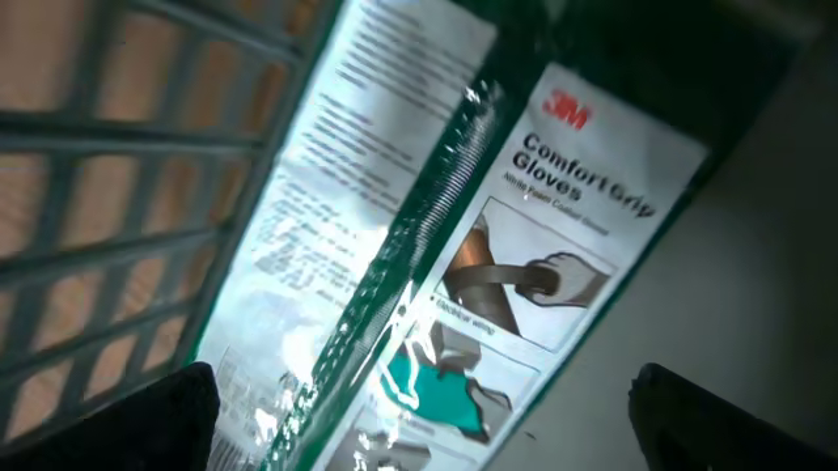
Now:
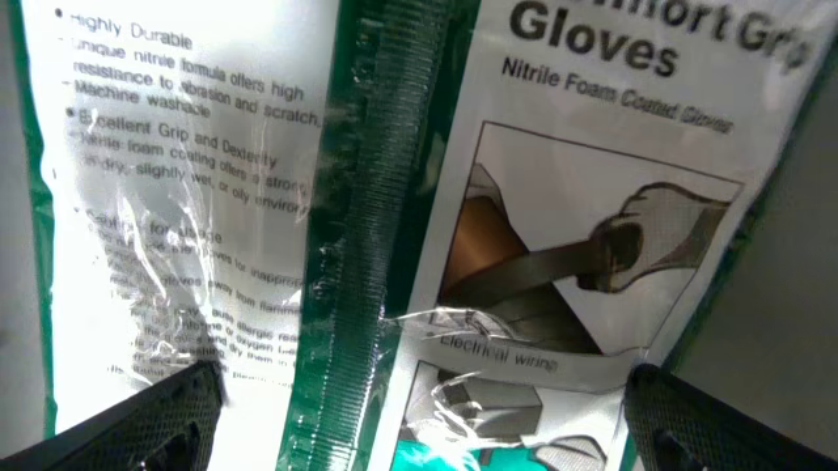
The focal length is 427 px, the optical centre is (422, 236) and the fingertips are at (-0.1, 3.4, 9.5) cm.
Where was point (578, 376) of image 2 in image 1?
[504, 344]
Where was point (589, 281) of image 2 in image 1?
[520, 289]
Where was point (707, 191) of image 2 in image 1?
[596, 265]
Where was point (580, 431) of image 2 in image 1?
[500, 386]
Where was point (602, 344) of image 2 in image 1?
[522, 332]
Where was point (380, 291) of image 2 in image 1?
[415, 263]
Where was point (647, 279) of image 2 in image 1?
[560, 308]
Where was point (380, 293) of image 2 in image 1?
[415, 264]
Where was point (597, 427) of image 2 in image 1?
[510, 385]
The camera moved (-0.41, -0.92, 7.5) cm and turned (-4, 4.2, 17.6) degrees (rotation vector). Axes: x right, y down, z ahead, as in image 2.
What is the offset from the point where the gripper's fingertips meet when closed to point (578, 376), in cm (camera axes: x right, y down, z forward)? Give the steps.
In image 1: (504, 344)
Lens distortion: small
Without the rotation = (504, 344) rotated by (4, -4.2, -17.6) degrees = (495, 288)
Parallax in y = 288 - 376 = -88 px
Pixels from centre = 288 - 236 = 52 px
Depth = (focal length * move down - pixels from centre * move ahead) / parallax = (427 * (-0.92) - 52 * 7.5) / (-88) = (-392.84 - 390) / (-88) = -782.84 / (-88) = 8.9 cm
Right of the camera = (x - centre x) * depth / focal length = (578 - 422) * 8.9 / 427 = 3.3 cm
Down from the camera = (y - centre y) * depth / focal length = (376 - 236) * 8.9 / 427 = 2.9 cm
Offset = (right, down, depth) - fingertips = (3.3, 2.9, 8.9) - (-0.1, 3.4, 9.5) = (3.4, -0.5, -0.6) cm
Would the fingertips close on that exact spot? maybe
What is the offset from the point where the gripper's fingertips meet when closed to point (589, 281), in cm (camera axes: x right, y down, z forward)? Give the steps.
In image 1: (520, 289)
Lens distortion: small
Without the rotation = (520, 289) rotated by (4, -4.2, -17.6) degrees = (494, 232)
Parallax in x = 494 - 589 = -95 px
Pixels from centre = 494 - 422 = 72 px
Depth = (focal length * move right - pixels from centre * move ahead) / parallax = (427 * (-0.41) - 72 * 7.5) / (-95) = (-175.07 - 540) / (-95) = -715.07 / (-95) = 7.5 cm
Right of the camera = (x - centre x) * depth / focal length = (589 - 422) * 7.5 / 427 = 2.9 cm
Down from the camera = (y - centre y) * depth / focal length = (281 - 236) * 7.5 / 427 = 0.8 cm
Offset = (right, down, depth) - fingertips = (2.9, 0.8, 7.5) - (-0.1, 3.4, 9.5) = (3.0, -2.6, -2.0) cm
Would the fingertips close on that exact spot? no
